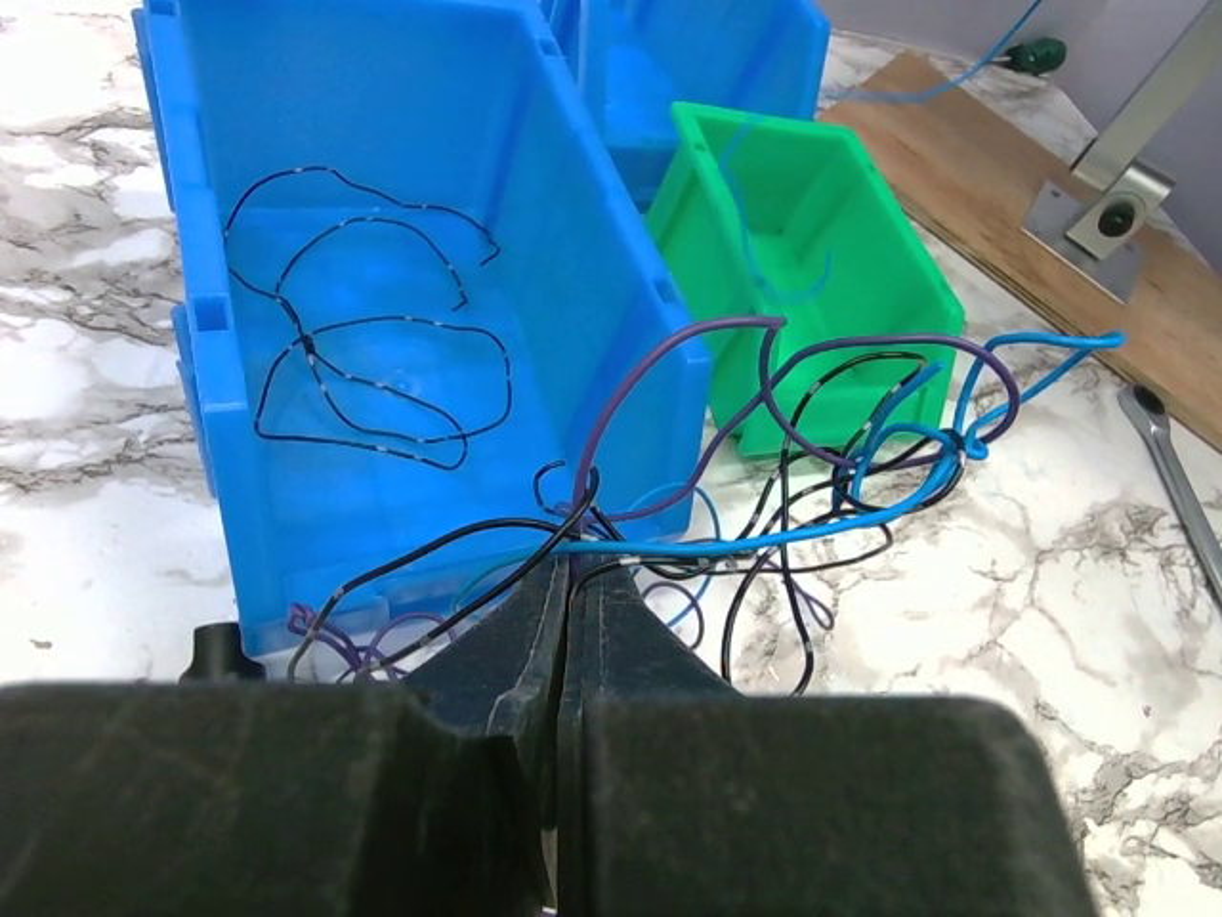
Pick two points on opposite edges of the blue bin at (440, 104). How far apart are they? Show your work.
Physical span: about 15.3 cm
Edges: (177, 334), (639, 223)
Apparent span = sqrt((639 - 177)^2 + (334 - 223)^2) = 475 px
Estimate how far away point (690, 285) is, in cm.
38.3
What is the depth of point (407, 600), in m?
0.241
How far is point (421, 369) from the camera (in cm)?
33.9
